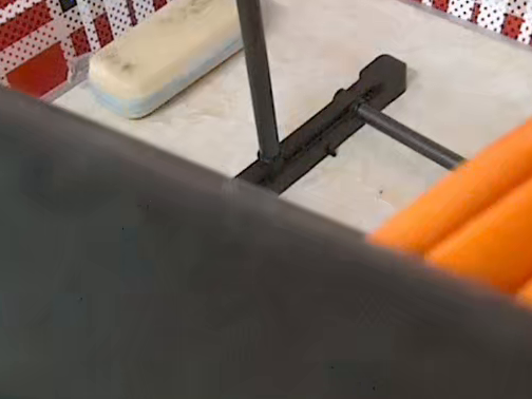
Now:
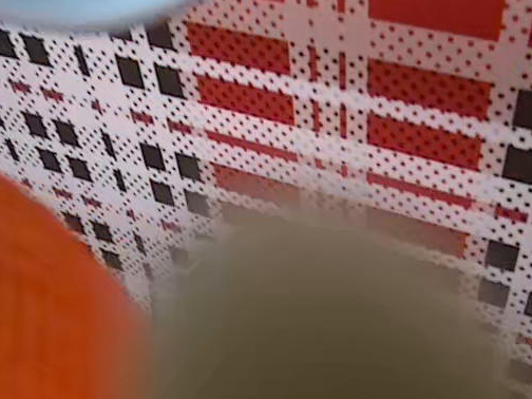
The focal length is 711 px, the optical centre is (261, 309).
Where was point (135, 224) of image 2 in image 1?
out of view
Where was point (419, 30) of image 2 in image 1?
out of view
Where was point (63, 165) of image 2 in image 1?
out of view
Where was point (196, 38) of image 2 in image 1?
out of view
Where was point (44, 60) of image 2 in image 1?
out of view
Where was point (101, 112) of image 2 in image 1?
out of view
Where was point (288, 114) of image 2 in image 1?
out of view
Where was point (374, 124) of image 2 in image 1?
out of view
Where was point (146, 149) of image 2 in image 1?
out of view
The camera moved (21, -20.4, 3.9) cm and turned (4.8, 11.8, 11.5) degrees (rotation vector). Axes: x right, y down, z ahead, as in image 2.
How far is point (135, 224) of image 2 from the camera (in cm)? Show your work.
In image 1: out of view, so can't triangulate
Estimated depth ~ 59.2 cm
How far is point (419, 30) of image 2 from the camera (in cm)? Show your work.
In image 1: out of view, so can't triangulate
Estimated depth ~ 35.6 cm
